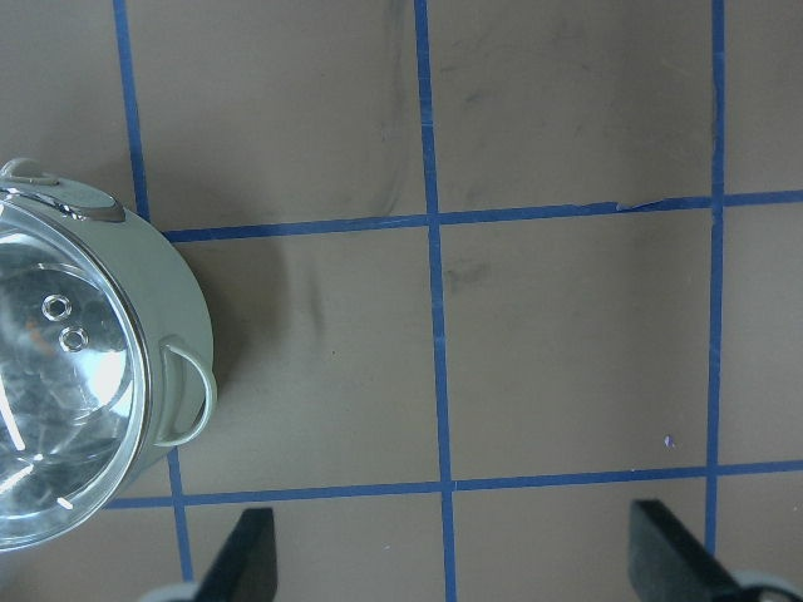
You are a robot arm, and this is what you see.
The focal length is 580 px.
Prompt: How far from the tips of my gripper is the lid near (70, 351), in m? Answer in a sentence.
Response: The Euclidean distance from the gripper fingertips to the lid near (70, 351) is 0.390 metres.

